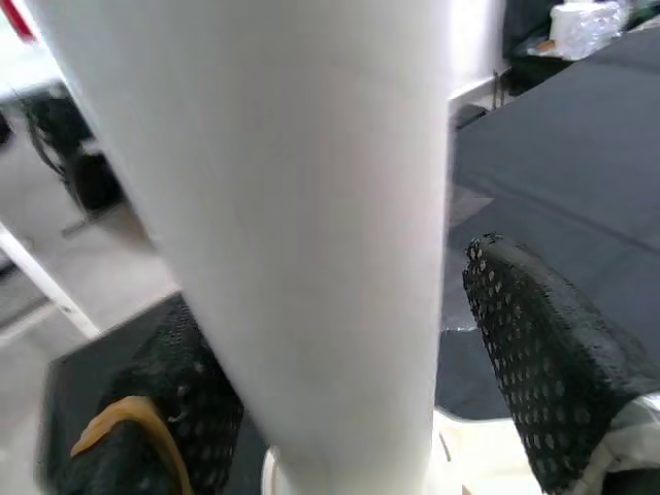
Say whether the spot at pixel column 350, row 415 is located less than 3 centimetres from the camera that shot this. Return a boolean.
false
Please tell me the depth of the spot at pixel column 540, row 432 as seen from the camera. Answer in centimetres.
6.6 centimetres
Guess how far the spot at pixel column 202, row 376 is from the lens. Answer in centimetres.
6.3 centimetres
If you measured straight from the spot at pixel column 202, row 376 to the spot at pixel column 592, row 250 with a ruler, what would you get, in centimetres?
24.4 centimetres
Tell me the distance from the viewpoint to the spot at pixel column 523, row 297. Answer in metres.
0.071 metres
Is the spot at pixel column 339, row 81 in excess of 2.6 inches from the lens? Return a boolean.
false
